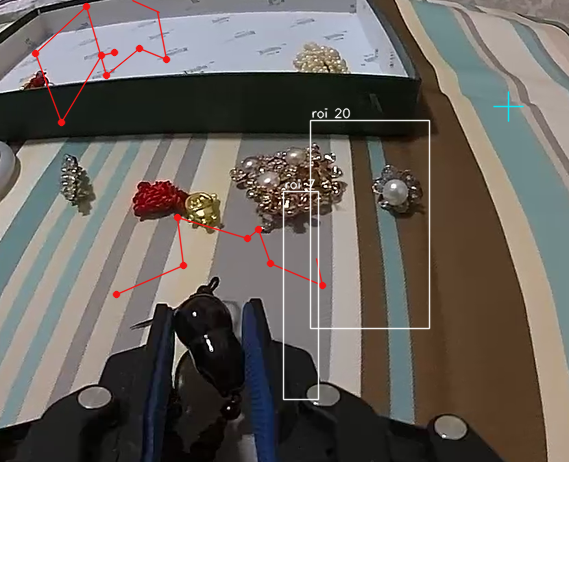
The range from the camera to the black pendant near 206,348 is 107 millimeters.
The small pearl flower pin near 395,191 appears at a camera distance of 173 millimeters.
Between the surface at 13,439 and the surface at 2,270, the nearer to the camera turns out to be the surface at 13,439.
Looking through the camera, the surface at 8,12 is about 533 millimeters away.
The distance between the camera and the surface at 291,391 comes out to 82 millimeters.
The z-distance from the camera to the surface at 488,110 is 239 millimeters.
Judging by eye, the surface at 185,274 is 157 millimeters from the camera.
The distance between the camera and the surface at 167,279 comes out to 155 millimeters.
